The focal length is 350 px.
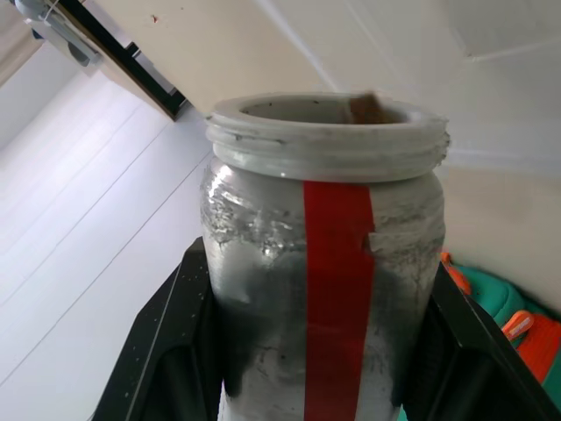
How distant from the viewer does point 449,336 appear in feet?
0.197

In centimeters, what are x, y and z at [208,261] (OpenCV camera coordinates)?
(-1.4, 1.0, 6.7)

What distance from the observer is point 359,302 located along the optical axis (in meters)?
0.057

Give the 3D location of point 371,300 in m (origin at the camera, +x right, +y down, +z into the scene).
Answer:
(0.015, 0.015, 0.058)

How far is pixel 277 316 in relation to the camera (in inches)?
2.33

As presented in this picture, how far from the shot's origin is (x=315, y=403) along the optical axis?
0.066m

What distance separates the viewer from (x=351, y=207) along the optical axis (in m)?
0.055

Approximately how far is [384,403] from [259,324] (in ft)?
0.107

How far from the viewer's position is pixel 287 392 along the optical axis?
0.214 feet

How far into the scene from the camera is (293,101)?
0.243ft

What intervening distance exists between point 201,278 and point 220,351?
0.016m

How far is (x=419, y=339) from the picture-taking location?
0.222 feet

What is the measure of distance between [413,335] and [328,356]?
17mm

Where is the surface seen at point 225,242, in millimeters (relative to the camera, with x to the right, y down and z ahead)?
(-10, 5, 61)

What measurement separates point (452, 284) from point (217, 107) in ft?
0.194

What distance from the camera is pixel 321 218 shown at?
0.179 ft

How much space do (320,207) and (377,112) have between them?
2.9cm

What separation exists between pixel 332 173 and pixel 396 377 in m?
0.043
